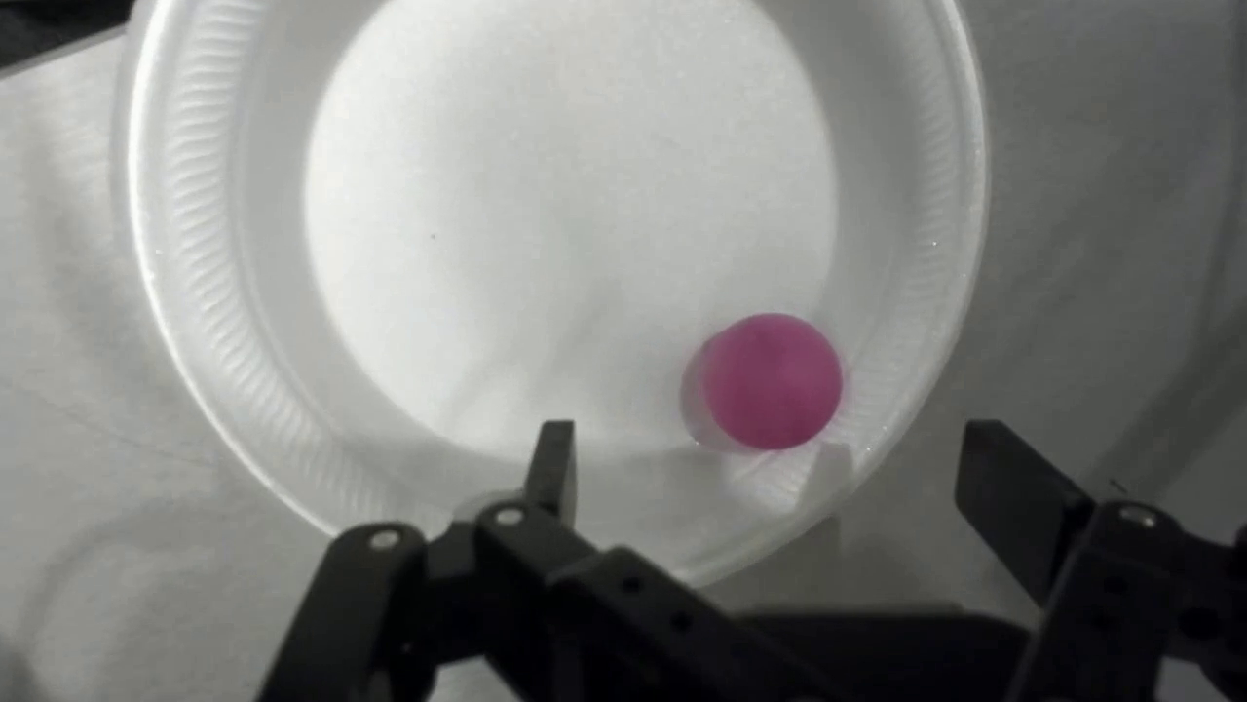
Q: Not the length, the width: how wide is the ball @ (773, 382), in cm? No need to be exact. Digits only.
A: 4
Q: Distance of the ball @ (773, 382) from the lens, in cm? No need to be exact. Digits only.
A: 21
